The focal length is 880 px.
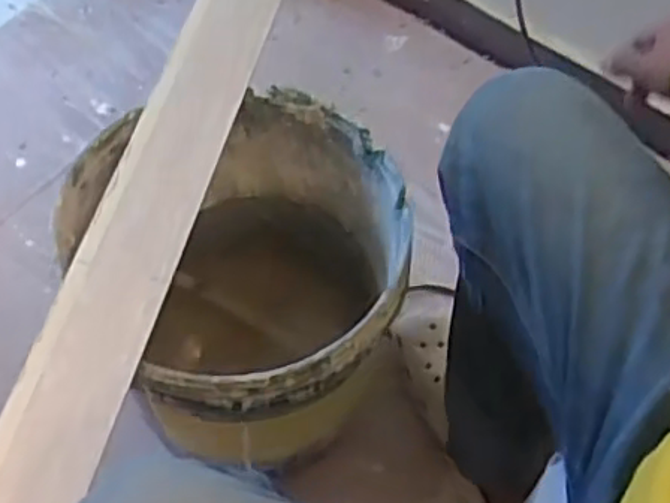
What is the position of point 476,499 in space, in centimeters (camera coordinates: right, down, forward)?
(14.9, 26.1, 93.1)

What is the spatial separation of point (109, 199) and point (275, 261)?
297 millimetres

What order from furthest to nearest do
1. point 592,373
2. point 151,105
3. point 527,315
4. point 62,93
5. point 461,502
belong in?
point 62,93 → point 461,502 → point 151,105 → point 527,315 → point 592,373

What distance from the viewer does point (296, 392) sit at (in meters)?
0.695

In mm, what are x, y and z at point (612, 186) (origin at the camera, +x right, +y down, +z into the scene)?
(190, -45, 606)

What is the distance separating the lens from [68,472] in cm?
62.2

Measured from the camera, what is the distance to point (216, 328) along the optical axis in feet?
3.137

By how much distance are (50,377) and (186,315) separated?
1.021ft

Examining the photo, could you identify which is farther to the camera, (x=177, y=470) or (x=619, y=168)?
(x=619, y=168)

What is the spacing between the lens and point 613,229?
0.591 meters

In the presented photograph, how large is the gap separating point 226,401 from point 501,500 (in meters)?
0.332

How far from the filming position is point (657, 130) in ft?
3.554

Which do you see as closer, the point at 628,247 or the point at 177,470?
the point at 177,470

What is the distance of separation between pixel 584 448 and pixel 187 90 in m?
0.463

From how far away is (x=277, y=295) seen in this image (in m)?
0.989

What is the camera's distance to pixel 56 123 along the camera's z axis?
1.192 metres

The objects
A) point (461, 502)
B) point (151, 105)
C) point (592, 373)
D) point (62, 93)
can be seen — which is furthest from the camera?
point (62, 93)

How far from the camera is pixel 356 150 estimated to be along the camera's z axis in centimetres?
80.8

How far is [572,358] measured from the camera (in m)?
0.595

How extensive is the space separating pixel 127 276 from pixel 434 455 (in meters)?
0.411

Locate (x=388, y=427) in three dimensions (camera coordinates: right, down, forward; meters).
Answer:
(0.056, 0.185, 0.924)

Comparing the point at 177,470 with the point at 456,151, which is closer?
the point at 177,470

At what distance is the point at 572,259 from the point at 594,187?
5.1 cm
